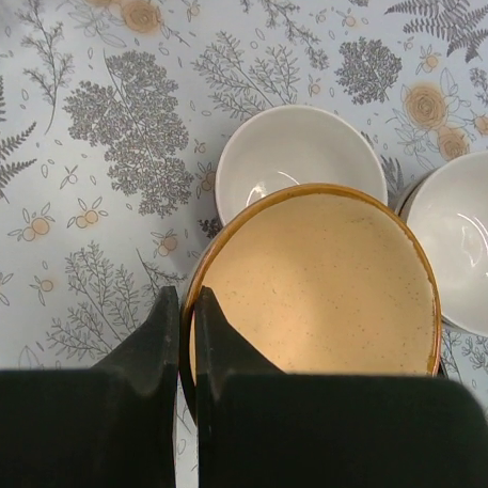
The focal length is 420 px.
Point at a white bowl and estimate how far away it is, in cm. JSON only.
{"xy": [294, 144], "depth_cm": 30.2}
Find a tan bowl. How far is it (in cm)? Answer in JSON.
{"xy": [317, 274], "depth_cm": 17.0}
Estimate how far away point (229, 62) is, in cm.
33.5
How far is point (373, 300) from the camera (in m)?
0.172
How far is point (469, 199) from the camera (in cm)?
28.6
